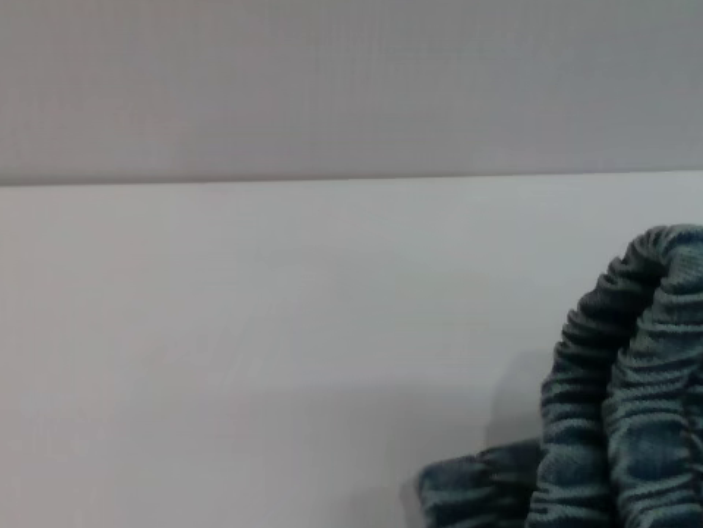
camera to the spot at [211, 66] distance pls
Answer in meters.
That's 0.295 meters.

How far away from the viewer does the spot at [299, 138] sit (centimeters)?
The camera is 31.8 centimeters from the spot at [299, 138].

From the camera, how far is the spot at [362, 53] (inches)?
The camera is 11.6 inches from the spot at [362, 53].

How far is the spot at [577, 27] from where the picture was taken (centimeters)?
I'd say 29.5 centimeters.

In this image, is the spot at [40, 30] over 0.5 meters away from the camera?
no

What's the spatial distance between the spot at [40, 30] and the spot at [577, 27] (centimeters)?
Estimated: 17.0 centimeters.

